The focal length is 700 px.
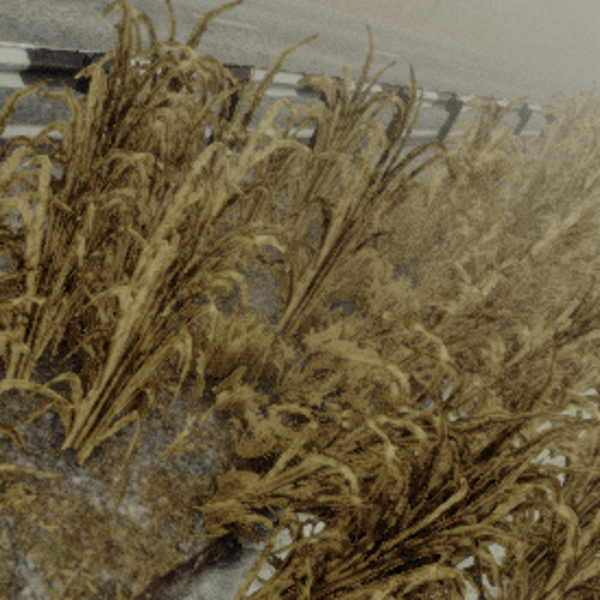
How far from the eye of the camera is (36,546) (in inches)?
121

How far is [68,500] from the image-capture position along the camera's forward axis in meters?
3.33

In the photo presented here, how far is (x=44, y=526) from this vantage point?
3.16 m

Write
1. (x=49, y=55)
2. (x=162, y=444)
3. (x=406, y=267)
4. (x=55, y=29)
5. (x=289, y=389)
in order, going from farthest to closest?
(x=55, y=29), (x=406, y=267), (x=49, y=55), (x=289, y=389), (x=162, y=444)

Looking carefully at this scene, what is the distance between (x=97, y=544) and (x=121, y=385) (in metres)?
0.77

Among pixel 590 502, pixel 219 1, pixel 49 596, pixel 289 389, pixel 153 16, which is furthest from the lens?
pixel 219 1

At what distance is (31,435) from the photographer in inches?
139

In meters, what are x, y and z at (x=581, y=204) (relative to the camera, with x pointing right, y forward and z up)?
(3.79, 9.48, 1.28)

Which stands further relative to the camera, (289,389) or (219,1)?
(219,1)

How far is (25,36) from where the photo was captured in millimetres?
7548

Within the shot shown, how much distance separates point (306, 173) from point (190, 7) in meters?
7.32

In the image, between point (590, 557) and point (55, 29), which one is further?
point (55, 29)

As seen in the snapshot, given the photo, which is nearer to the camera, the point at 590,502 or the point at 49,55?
the point at 590,502

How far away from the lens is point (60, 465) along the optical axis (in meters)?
3.46

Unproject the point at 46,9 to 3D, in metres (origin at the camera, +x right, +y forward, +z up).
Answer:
(-3.09, 8.56, 3.52)

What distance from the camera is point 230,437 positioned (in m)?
4.20

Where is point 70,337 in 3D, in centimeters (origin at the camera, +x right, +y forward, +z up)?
(-135, 409, -22)

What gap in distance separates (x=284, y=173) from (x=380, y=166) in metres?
1.17

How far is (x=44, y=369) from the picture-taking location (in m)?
3.95

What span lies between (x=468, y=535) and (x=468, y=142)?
5.97 metres

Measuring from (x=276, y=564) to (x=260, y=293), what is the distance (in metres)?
2.62

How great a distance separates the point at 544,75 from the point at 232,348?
33.4 m

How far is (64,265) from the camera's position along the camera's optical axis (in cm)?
325
